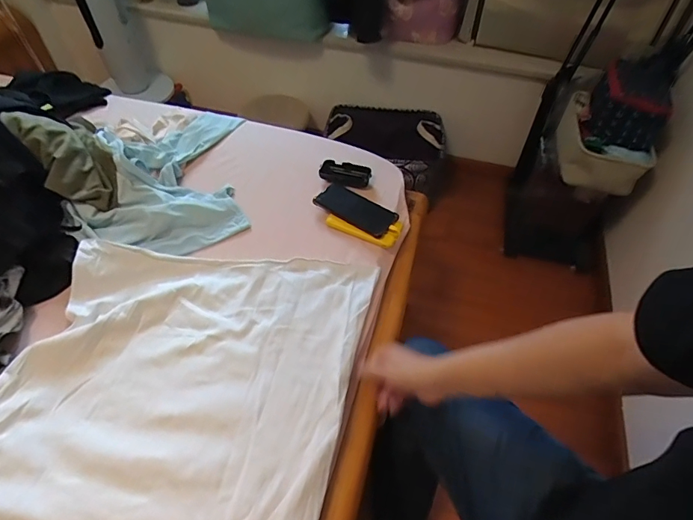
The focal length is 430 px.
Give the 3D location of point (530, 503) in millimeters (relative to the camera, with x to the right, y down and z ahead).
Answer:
(220, 291, 516)

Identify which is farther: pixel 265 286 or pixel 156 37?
pixel 156 37

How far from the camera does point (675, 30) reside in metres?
1.114

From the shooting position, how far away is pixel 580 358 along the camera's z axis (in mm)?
481

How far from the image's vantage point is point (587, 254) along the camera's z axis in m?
1.365

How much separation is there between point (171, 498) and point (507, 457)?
1.430ft

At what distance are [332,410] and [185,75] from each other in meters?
1.628

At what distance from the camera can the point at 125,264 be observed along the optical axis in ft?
2.485

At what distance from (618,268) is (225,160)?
4.059 ft

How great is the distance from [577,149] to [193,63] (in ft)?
4.706

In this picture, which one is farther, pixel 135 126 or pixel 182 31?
pixel 182 31

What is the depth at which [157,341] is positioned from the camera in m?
0.688

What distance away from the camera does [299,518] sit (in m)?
0.542

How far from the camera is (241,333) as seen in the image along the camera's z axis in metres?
0.690

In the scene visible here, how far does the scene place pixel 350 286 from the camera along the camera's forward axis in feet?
2.419

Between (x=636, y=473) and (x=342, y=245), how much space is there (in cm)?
55.1

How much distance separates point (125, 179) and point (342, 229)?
0.422 meters

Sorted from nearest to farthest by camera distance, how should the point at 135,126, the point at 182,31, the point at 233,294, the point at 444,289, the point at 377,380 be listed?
the point at 377,380
the point at 233,294
the point at 135,126
the point at 444,289
the point at 182,31

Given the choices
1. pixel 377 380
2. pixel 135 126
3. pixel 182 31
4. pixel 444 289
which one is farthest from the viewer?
pixel 182 31

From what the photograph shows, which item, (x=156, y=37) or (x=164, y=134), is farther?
(x=156, y=37)

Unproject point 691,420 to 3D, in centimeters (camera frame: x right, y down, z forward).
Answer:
(32.3, 15.0, 40.5)

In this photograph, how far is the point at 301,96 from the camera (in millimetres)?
1668

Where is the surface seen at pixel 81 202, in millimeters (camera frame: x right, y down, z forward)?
(-489, -106, 787)
